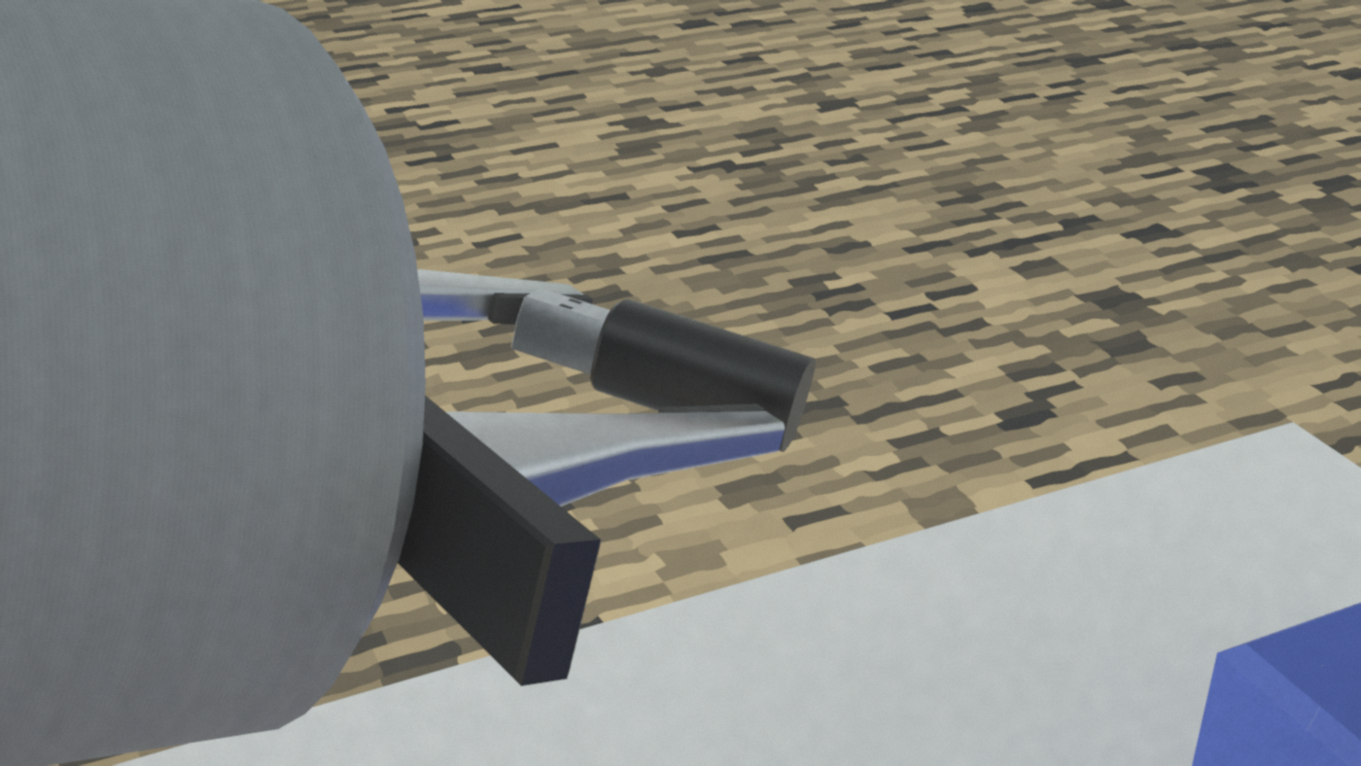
### For this image, is the plug at (664,357) less than 0.1m away from the camera? (Y/N)
N.

### Is the surface at (1282,191) less than 7m away from where the picture was taken? (Y/N)
Y.

### Estimate the camera's range to the surface at (586,303). I need it in metres.
0.23

### Checking: how far is the surface at (1282,191) from the plug at (664,357) (metres)?
3.05

### What's the as-the-crow-flies distance from the surface at (272,487) to the surface at (1021,173) (metres)?
3.05

### Distance of the surface at (909,102) relative to the surface at (586,303) (metres)?
3.25

### Looking at this photo, is the surface at (272,487) farther from the camera than the surface at (909,102)? (Y/N)
N.

### How far does the camera sit from the surface at (1021,173) (metres)?
3.10

